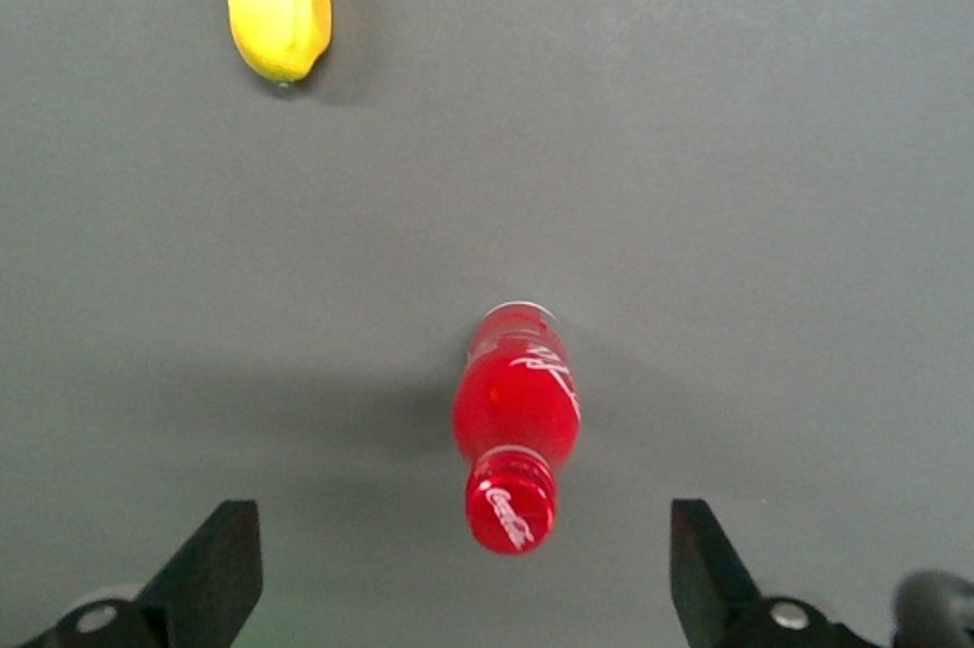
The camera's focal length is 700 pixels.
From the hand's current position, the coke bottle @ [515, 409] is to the right.
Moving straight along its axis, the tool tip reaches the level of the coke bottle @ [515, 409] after 0.095 metres.
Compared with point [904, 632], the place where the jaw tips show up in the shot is higher.
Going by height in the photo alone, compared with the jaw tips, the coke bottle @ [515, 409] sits higher.
